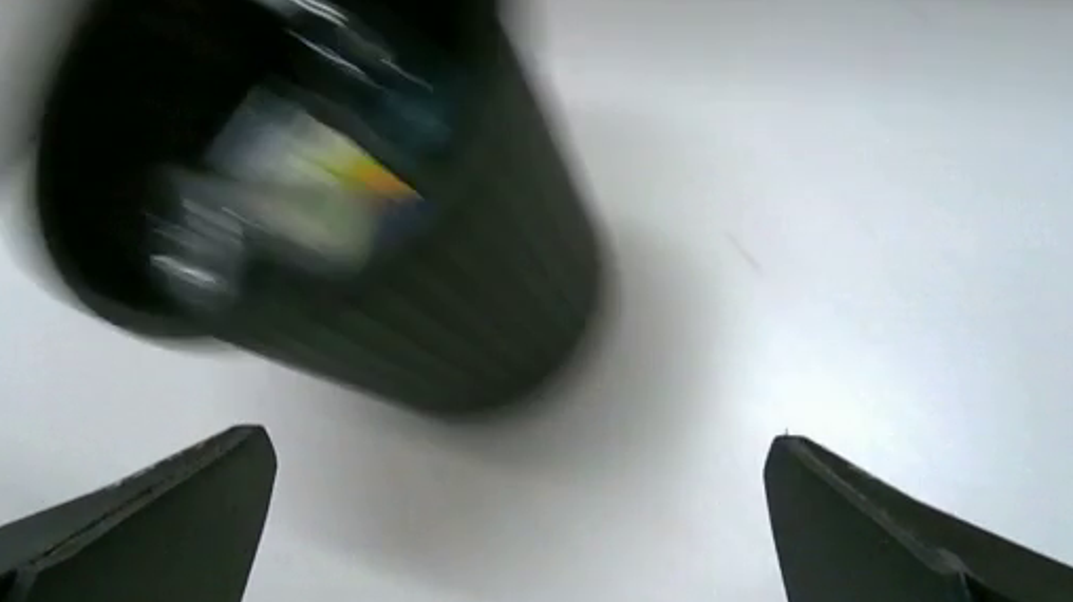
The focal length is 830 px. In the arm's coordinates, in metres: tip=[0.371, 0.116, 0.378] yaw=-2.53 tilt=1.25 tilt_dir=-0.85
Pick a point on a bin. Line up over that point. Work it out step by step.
Bin: at (459, 320)
Spot straight below the gripper: (736, 597)
Offset right in the picture ≈ -0.096 m
Offset up in the picture ≈ 0.109 m
Picture right, in the arm's axes = (cos(yaw), sin(yaw)) = (cos(-2.53), sin(-2.53)) = (-0.819, -0.574)
Picture up, in the arm's axes = (-sin(yaw), cos(yaw)) = (0.574, -0.819)
Move = offset right * picture right + offset up * picture up = -0.096 * (-0.819, -0.574) + 0.109 * (0.574, -0.819) = (0.141, -0.034) m
New position = tip + move = (0.371, 0.116) + (0.141, -0.034) = (0.512, 0.082) m
Length of the move = sqrt(0.141^2 + (-0.034)^2) = 0.145 m
Lined up before the move (within 0.02 m)? 0.145 >= 0.02, so no
